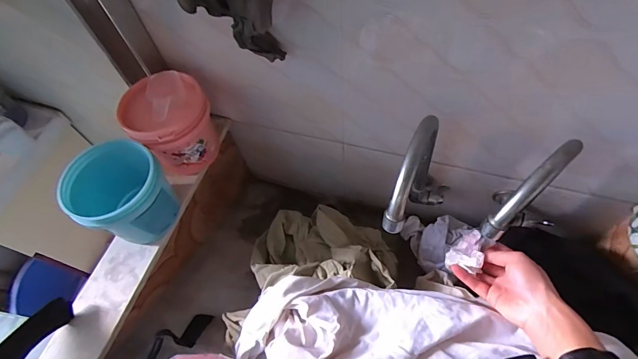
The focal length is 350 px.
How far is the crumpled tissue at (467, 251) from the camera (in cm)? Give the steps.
Edges: (474, 229), (474, 274)
Actual span ~ 6.1 cm
Span in pixels = 274 - 229 = 45 px
Distance from the camera = focal length * actual span / span in pixels = 350 * 6.1 / 45 = 47.4 cm
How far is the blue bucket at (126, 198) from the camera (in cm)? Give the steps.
Edges: (56, 197), (177, 197)
Actual span ~ 17.3 cm
Span in pixels = 177 - 56 = 121 px
Distance from the camera = focal length * actual span / span in pixels = 350 * 17.3 / 121 = 50.0 cm
